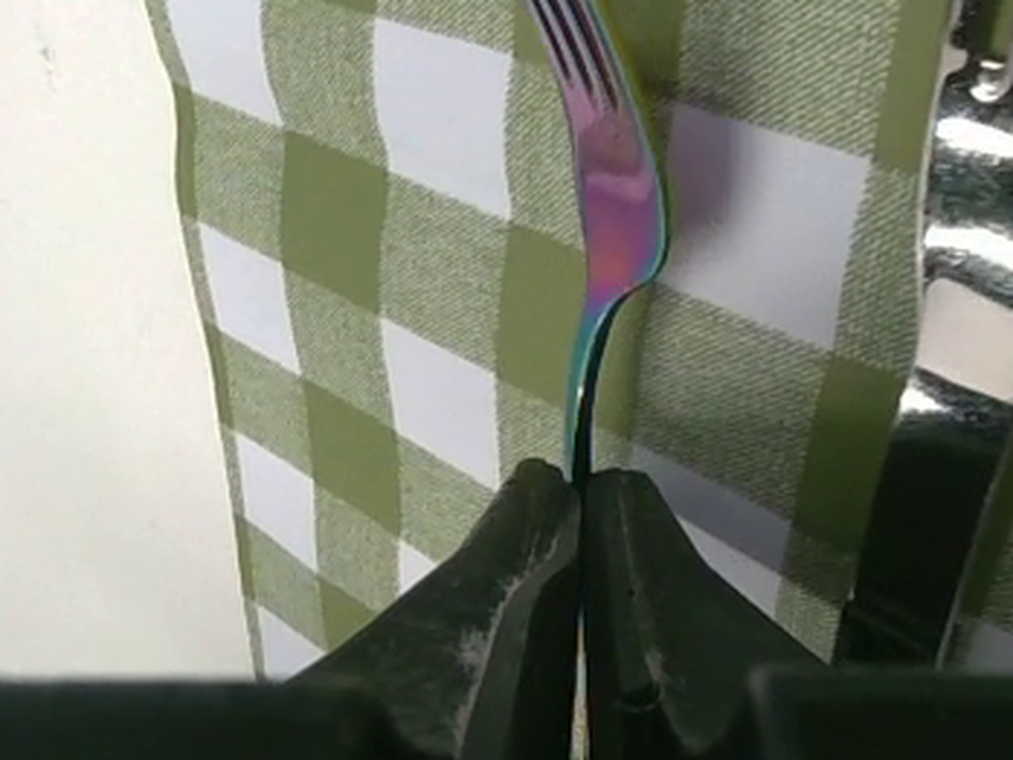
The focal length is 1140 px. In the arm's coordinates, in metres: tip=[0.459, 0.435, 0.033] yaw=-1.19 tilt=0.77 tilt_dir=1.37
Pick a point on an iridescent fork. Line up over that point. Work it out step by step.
Iridescent fork: pixel (605, 111)
Where the gripper would land: (632, 450)
Error right in the image: about 0.001 m
Error up in the image: about 0.049 m
Image right, in the arm's axes = (cos(yaw), sin(yaw)) = (cos(-1.19), sin(-1.19)) = (0.372, -0.928)
Image up, in the arm's axes = (-sin(yaw), cos(yaw)) = (0.928, 0.372)
Move = error right * image right + error up * image up = 0.001 * (0.372, -0.928) + 0.049 * (0.928, 0.372) = (0.046, 0.017) m
Target = tip + move = (0.459, 0.435) + (0.046, 0.017) = (0.505, 0.452) m
Distance to move = sqrt(0.046^2 + 0.017^2) = 0.049 m
Lined up before the move (within 0.02 m)? 0.049 >= 0.02, so no
